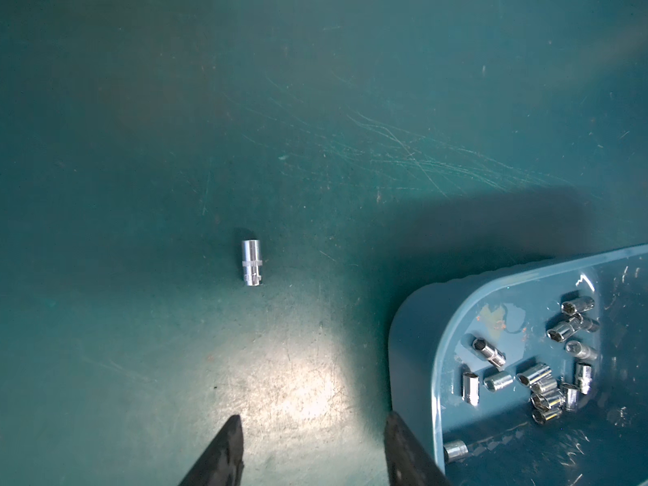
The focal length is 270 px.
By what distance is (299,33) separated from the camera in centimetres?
17.1

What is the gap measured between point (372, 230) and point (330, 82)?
94 millimetres

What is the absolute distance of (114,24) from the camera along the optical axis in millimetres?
141

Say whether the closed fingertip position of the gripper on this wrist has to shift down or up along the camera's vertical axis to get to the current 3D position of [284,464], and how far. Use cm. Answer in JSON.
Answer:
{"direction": "down", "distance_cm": 8.5}

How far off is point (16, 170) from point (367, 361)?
224 millimetres

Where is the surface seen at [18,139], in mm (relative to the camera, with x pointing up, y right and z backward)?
(47, -150, -130)

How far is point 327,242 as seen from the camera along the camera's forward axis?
18.1cm

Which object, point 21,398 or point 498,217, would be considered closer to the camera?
point 21,398

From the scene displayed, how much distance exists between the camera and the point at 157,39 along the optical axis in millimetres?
147

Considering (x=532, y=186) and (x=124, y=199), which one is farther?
(x=532, y=186)

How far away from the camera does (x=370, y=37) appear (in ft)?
0.608

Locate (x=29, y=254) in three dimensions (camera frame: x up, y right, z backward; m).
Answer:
(-0.005, -0.149, -0.132)

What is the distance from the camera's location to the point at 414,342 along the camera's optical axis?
15.6 centimetres

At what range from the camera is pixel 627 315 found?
0.241 m

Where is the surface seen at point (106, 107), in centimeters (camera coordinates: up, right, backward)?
(6.6, -11.4, -14.1)

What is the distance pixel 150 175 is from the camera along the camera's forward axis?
0.485ft

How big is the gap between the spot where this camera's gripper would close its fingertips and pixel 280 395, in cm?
9.4

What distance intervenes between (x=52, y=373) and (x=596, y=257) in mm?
309

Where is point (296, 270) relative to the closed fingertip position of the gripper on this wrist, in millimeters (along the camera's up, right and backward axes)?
(37, -15, -81)

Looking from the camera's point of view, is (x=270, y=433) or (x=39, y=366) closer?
(x=39, y=366)

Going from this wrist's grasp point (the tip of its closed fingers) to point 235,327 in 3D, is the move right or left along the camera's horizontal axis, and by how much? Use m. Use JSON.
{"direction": "left", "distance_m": 0.051}

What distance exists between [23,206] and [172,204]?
2.66 inches

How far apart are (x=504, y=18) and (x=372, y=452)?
323 millimetres

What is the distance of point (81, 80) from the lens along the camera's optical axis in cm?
13.7
